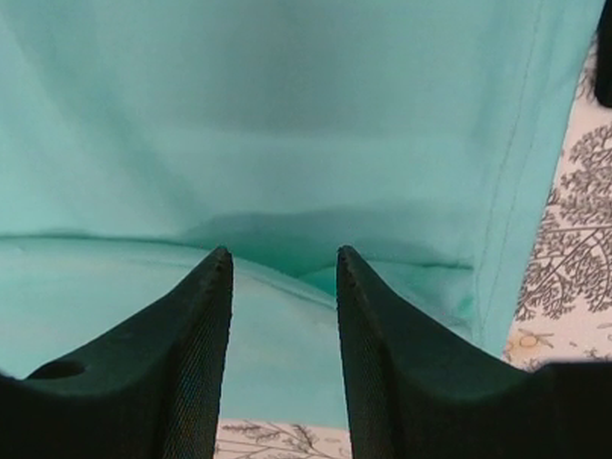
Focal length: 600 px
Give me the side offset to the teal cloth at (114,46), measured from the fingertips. Left by 5.0cm
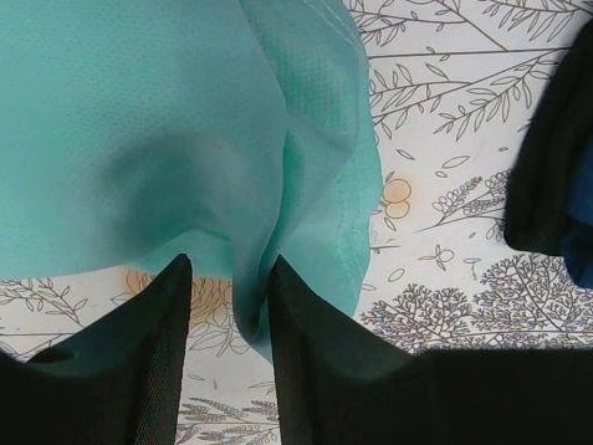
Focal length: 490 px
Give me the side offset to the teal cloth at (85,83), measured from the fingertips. Left by 4.1cm
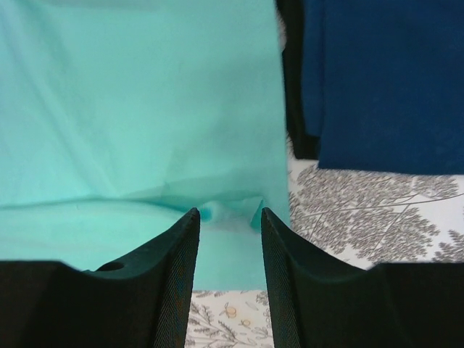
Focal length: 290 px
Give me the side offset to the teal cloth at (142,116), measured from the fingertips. Left by 6.6cm
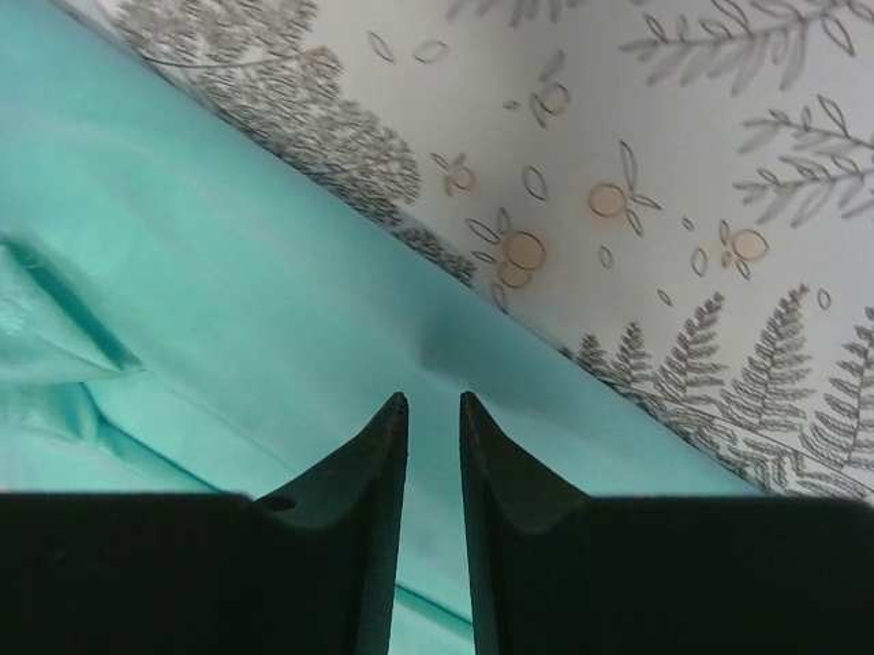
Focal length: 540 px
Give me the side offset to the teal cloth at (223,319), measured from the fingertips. Left by 6.9cm
